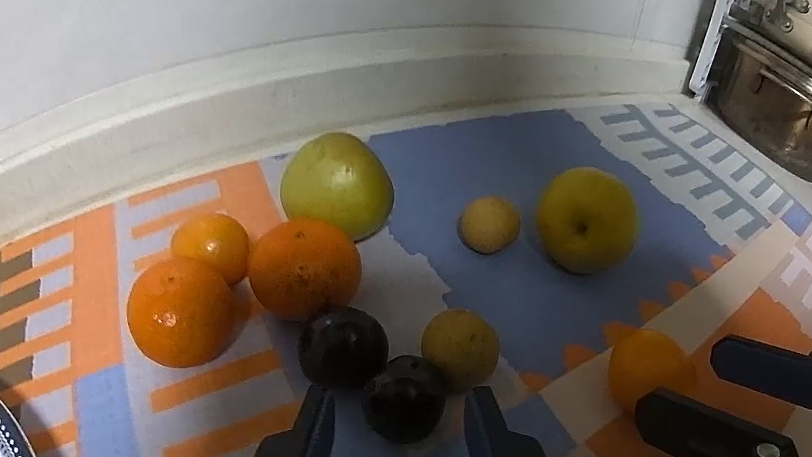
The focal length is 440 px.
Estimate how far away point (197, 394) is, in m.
0.142
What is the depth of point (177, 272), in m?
0.136
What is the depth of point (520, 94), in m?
0.327
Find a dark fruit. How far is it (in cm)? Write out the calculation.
Pixel: (342, 348)
Edges: (298, 347), (388, 347)
Span in the image = 388 − 298 = 90 px
Physical span ≈ 2.9 cm
Depth = focal length × physical span / span in the image = 440 × 2.9 / 90 = 14.2 cm
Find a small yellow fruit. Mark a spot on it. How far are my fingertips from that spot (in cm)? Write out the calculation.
Where the fingertips would meet: pixel (398, 401), depth ≈ 13.1 cm
Small yellow fruit: pixel (457, 341), depth ≈ 13.9 cm
Ahead = object depth − fingertip depth = 13.9 − 13.1 = 0.8 cm
Right of the fingertips ≈ 1.9 cm
Down from the fingertips ≈ -1.7 cm
Distance = √(ahead² + right² + down²) = √(0.8² + 1.9² + (-1.7)²) = 2.7 cm
